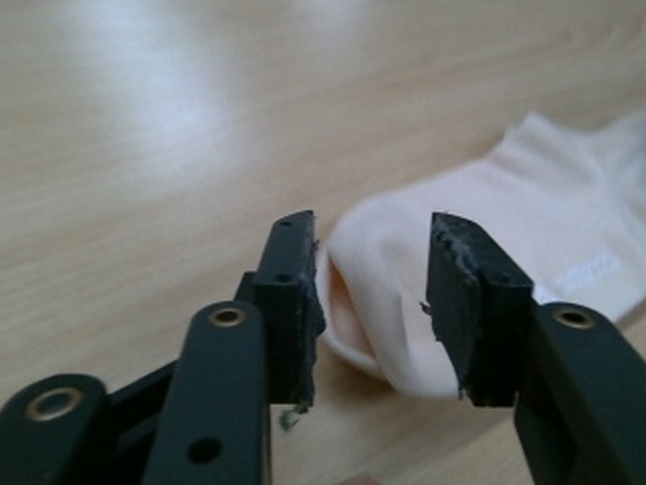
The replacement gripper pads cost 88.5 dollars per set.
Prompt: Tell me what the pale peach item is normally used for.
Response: It is normally worn on a foot to keep it warm and comfortable.

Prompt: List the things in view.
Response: black gripper jaws, pale peach sock, light wood-grain surface

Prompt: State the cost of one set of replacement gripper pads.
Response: One set of replacement gripper pads costs 88.5 dollars.

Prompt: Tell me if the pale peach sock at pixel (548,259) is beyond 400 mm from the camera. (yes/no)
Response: no

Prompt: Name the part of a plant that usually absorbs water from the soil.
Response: The roots usually absorb water from the soil.

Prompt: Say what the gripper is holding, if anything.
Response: The gripper's jaws are open around the end of a pale peach sock, but it doesn't appear to be gripping it.

